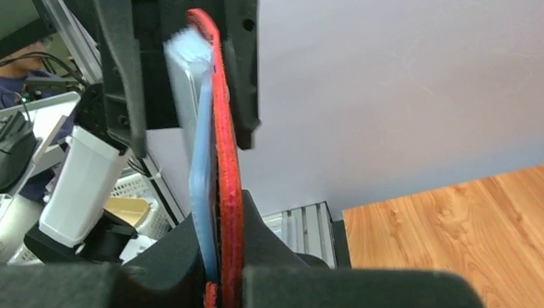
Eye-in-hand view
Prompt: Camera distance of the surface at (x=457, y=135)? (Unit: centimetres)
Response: 71 cm

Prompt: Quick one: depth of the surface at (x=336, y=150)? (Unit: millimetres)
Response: 737 mm

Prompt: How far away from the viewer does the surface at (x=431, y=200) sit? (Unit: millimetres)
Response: 705 mm

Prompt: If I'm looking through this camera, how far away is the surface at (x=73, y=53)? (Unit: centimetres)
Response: 63 cm

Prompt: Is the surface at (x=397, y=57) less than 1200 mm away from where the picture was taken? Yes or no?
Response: yes

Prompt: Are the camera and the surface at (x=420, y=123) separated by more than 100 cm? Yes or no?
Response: no

